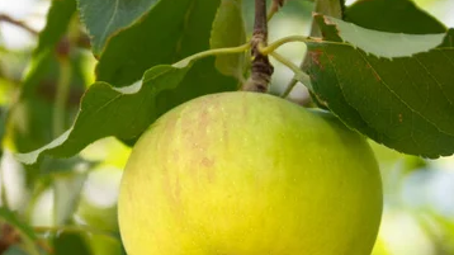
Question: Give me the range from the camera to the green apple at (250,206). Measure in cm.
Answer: That's 40.1 centimetres.

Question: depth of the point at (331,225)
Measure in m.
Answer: The point at (331,225) sits about 0.407 metres away.

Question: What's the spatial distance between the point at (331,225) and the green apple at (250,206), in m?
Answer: It comes to 0.024 metres.

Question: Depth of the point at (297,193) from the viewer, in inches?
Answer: Roughly 15.9 inches from the viewpoint.

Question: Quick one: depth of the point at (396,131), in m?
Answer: About 0.430 metres.

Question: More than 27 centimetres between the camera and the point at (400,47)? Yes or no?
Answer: yes

